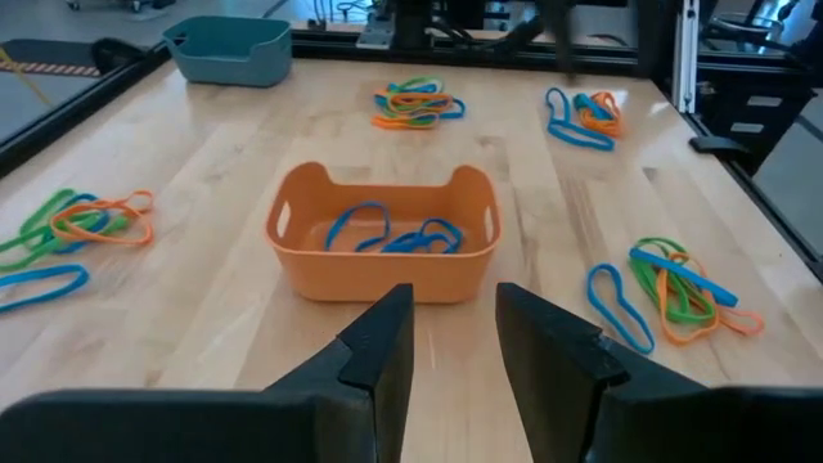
(1) Could you tell me how far to the left or right the orange basket at pixel column 341, row 275 is from the fingers?
Solution: Looks like 0.06 meters to the left.
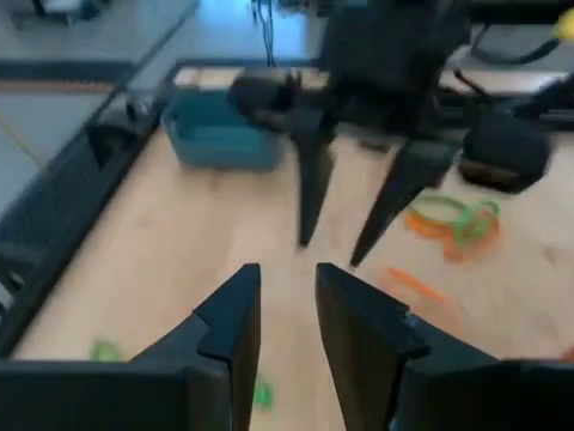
(2) Could you tell me how far to the left or right the teal basket at pixel column 211, row 147 is from the fingers?
Solution: Looks like 0.06 meters to the left.
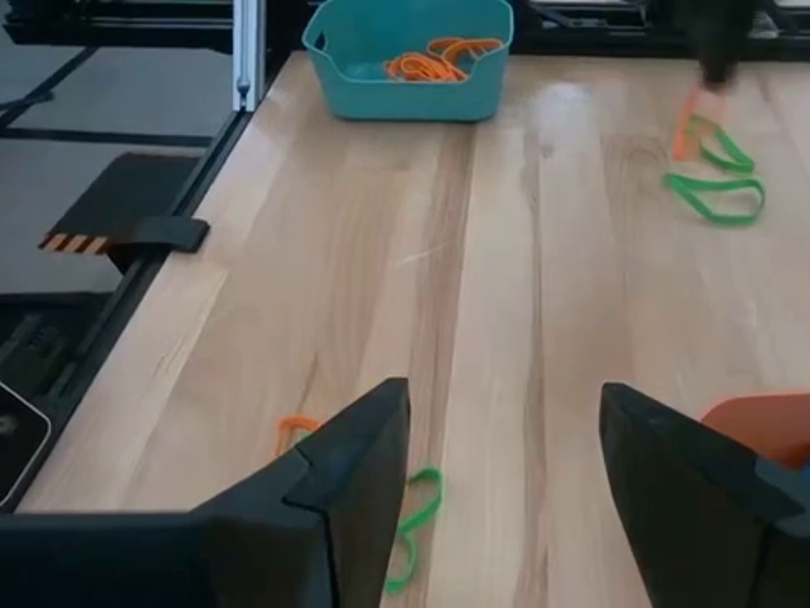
(3) Could you tell me how far to the left or right the teal basket at pixel column 360, row 32 is from the fingers?
Solution: Looks like 0.09 meters to the left.
